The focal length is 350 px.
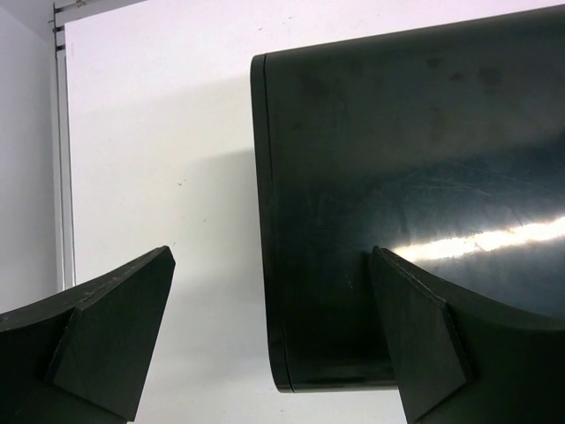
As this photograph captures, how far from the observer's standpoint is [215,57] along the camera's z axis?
1.330ft

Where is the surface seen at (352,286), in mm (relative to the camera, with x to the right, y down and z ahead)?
(31, 35, 161)

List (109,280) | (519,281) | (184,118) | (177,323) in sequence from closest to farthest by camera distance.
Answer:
(109,280) < (519,281) < (177,323) < (184,118)

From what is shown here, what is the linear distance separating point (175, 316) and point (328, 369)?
0.805 ft

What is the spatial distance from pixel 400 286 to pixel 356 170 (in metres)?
0.071

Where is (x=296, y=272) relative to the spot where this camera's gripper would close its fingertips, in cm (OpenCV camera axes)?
(1.2, 1.0, 1.7)

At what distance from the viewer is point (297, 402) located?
0.328 metres

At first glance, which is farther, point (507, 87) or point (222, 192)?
point (222, 192)

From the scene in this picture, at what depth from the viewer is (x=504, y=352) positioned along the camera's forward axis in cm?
6.1

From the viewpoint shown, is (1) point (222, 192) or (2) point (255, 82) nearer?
(2) point (255, 82)

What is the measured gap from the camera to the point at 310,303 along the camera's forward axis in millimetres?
163

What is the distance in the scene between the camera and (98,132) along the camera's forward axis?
1.358 ft

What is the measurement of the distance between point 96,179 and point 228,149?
0.533 feet

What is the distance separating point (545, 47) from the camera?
167 mm

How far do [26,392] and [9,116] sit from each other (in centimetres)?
51.9

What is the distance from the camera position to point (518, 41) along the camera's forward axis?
16.9 cm

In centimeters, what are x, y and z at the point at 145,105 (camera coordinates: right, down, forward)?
(-16.7, -12.7, 41.0)

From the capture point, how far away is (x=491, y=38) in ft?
0.563

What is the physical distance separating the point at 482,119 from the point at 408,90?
0.038 metres

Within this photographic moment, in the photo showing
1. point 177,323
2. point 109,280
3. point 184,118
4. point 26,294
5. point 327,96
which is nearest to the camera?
point 109,280

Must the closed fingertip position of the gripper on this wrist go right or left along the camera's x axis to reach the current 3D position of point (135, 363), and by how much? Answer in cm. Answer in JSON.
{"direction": "left", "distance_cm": 4.3}

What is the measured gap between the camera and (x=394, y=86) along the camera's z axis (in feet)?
0.571

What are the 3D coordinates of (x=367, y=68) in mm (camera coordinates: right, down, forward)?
(42, -74, 178)

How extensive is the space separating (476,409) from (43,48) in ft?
2.131

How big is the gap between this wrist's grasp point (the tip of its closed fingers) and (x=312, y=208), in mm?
35

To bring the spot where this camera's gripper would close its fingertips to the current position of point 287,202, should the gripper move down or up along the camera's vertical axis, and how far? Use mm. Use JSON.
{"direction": "up", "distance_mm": 23}

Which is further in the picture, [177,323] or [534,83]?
[177,323]
